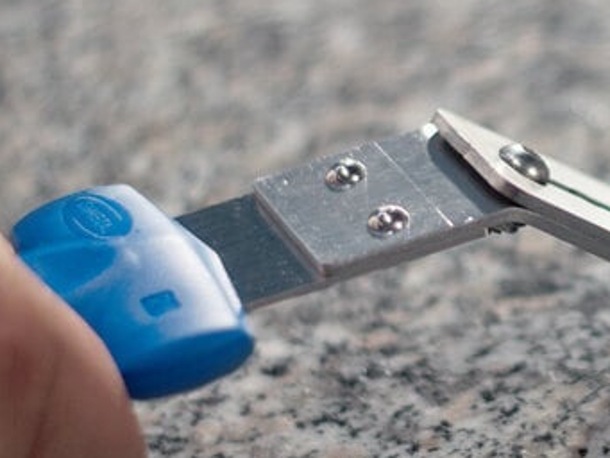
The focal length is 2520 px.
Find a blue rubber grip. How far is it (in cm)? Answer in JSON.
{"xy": [138, 287], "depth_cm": 37.8}
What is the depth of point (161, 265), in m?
0.381
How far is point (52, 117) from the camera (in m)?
0.551
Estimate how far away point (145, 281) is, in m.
0.379
